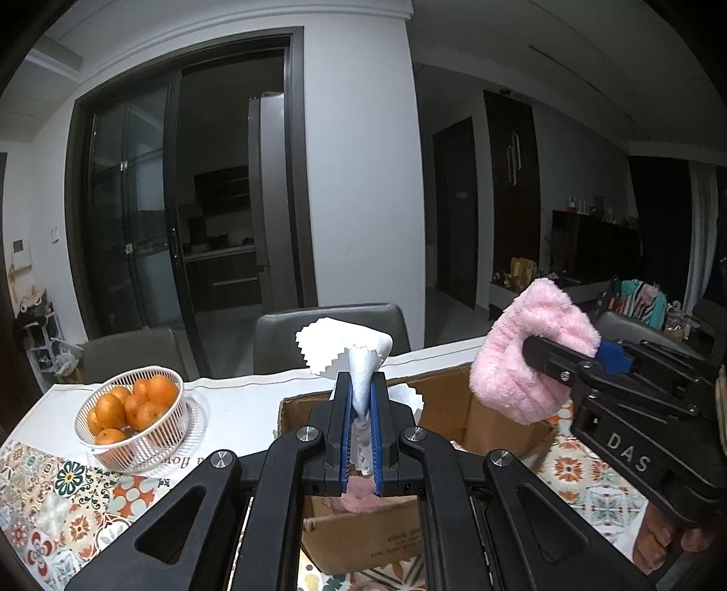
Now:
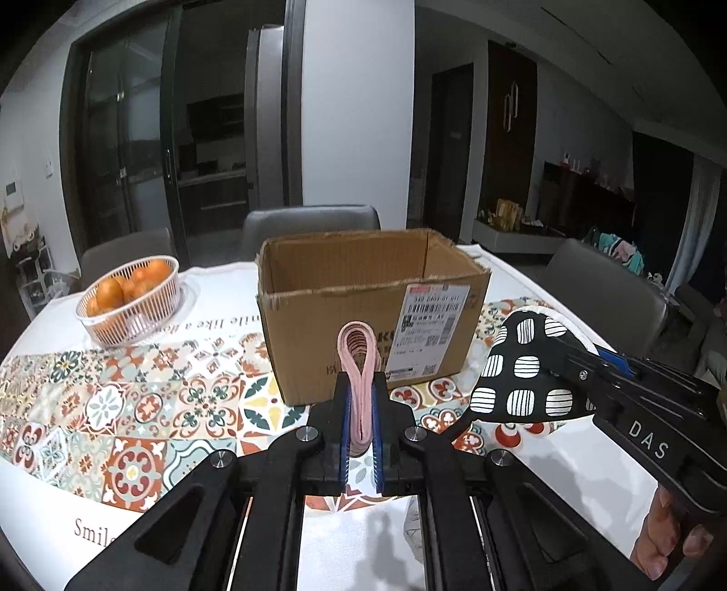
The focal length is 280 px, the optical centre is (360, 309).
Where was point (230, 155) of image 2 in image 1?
[240, 229]
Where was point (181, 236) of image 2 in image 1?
[191, 317]
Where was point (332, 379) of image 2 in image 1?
[378, 556]
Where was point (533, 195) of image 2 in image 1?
[544, 247]
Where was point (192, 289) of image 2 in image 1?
[202, 409]
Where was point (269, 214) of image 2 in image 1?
[282, 317]
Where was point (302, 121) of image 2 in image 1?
[310, 198]
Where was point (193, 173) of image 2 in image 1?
[204, 247]
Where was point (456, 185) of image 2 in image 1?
[467, 248]
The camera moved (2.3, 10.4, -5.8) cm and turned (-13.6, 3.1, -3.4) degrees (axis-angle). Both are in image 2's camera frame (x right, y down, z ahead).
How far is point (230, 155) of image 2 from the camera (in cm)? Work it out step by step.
Match in image 1: (240, 229)
Lens distortion: too large to triangulate
Depth ≈ 275.8 cm
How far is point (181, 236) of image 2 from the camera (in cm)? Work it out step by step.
Match in image 1: (191, 317)
Lens distortion: too large to triangulate
Depth ≈ 134.8 cm
